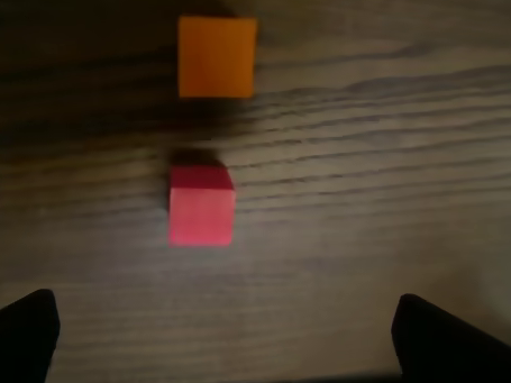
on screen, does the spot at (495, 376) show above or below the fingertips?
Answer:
below
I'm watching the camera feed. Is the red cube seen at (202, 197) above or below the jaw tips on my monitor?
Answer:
above
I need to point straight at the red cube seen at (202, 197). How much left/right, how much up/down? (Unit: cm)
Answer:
1.1 left, 0.5 up
